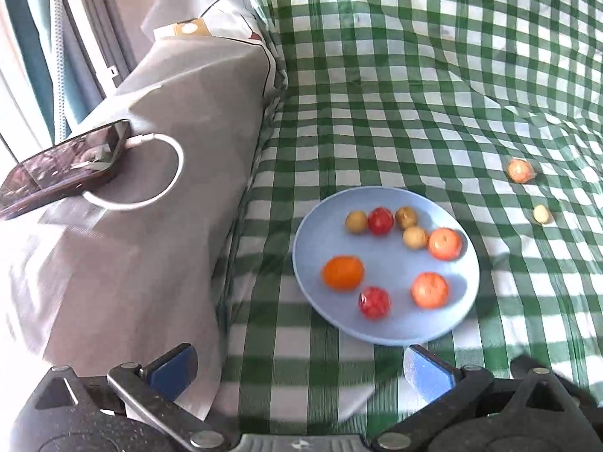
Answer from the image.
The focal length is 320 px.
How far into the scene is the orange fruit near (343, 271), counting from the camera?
About 29.4 cm

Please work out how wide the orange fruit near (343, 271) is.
About 4.0 cm

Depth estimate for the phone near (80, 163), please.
About 19.5 cm

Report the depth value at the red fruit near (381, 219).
About 33.2 cm

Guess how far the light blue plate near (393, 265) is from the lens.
About 32.3 cm

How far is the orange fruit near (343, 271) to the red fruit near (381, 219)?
About 8.2 cm

